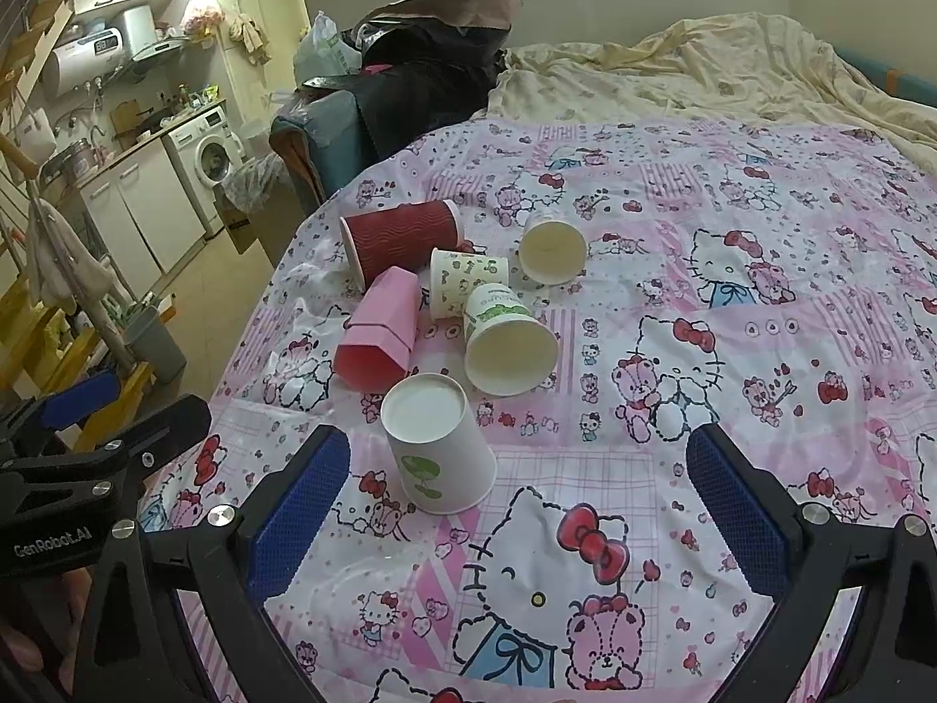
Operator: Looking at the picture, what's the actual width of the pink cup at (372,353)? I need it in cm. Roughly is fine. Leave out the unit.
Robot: 6
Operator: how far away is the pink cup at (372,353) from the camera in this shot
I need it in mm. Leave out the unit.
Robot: 318
